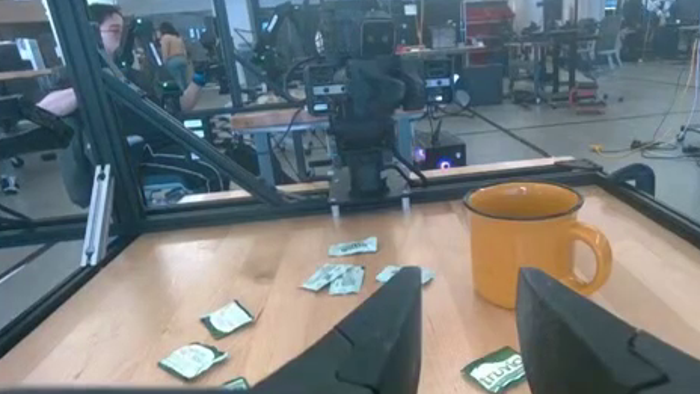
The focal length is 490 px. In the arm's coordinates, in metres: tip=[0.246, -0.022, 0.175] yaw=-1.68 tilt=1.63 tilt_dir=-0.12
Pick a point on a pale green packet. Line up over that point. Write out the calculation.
Pale green packet: at (495, 370)
Spot straight below the gripper: below the image
Offset right in the image ≈ 0.033 m
Offset up in the image ≈ 0.224 m
Image right, in the arm's axes = (cos(yaw), sin(yaw)) = (cos(-1.68), sin(-1.68)) = (-0.109, -0.994)
Image up, in the arm's axes = (-sin(yaw), cos(yaw)) = (0.994, -0.109)
Move = offset right · image right + offset up · image up = 0.033 · (-0.109, -0.994) + 0.224 · (0.994, -0.109) = (0.219, -0.057) m
Target = tip + move = (0.246, -0.022) + (0.219, -0.057) = (0.465, -0.079) m
Length of the move = √(0.219² + (-0.057)²) = 0.226 m
Lined up already (within 0.02 m)? 0.226 ≥ 0.02, so no
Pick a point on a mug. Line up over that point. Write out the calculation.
Mug: at (525, 227)
Spot straight below the gripper: below the image
Offset right in the image ≈ 0.072 m
Offset up in the image ≈ 0.300 m
Image right, in the arm's axes = (cos(yaw), sin(yaw)) = (cos(-1.68), sin(-1.68)) = (-0.109, -0.994)
Image up, in the arm's axes = (-sin(yaw), cos(yaw)) = (0.994, -0.109)
Move = offset right · image right + offset up · image up = 0.072 · (-0.109, -0.994) + 0.300 · (0.994, -0.109) = (0.290, -0.104) m
Target = tip + move = (0.246, -0.022) + (0.290, -0.104) = (0.536, -0.126) m
Length of the move = √(0.290² + (-0.104)²) = 0.308 m
Lined up already (within 0.02 m)? 0.308 ≥ 0.02, so no
